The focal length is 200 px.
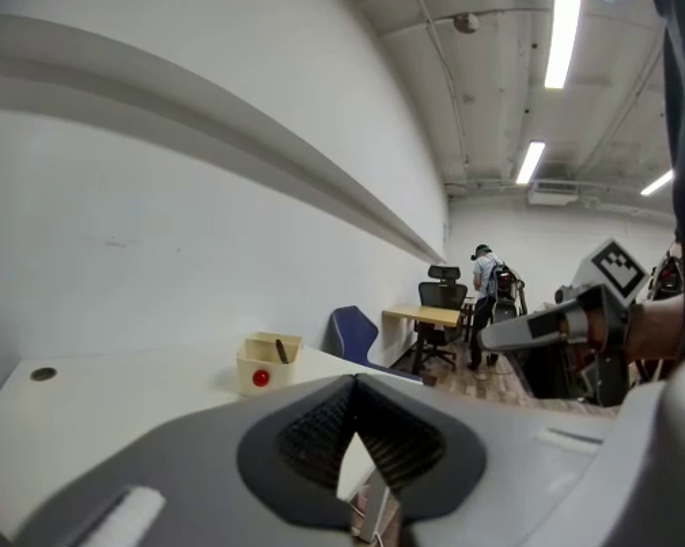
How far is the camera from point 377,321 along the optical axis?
65.75 inches

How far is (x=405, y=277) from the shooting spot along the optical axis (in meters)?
2.28

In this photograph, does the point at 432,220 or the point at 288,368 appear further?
the point at 432,220

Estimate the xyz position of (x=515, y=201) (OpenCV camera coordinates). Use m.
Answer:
(3.914, -1.660, 3.673)

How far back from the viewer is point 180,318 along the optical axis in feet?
1.67

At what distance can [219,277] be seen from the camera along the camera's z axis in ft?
2.00

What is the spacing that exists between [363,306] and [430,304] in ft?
3.51

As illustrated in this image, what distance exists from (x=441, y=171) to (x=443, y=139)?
98.9 centimetres

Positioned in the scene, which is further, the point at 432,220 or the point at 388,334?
the point at 432,220

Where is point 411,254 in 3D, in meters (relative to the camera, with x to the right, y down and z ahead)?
(0.837, -0.235, 2.418)

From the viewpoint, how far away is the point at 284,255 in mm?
833

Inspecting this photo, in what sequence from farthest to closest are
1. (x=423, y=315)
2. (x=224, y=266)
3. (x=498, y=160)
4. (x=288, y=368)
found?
(x=498, y=160), (x=423, y=315), (x=224, y=266), (x=288, y=368)

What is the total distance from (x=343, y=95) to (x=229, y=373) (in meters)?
1.20

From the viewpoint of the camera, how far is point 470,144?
2.73 metres

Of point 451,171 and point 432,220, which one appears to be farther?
point 451,171

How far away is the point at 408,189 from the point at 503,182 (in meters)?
3.37

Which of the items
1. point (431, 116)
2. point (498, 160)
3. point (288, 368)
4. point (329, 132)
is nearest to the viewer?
point (288, 368)

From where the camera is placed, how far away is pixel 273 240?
78.1cm

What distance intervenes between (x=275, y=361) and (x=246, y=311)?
1.204 feet

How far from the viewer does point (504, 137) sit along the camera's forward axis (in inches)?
92.54

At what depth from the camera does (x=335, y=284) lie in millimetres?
1144

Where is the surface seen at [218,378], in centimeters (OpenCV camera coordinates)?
(-28.2, 23.5, 39.2)

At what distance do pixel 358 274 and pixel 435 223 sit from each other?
2.19 m
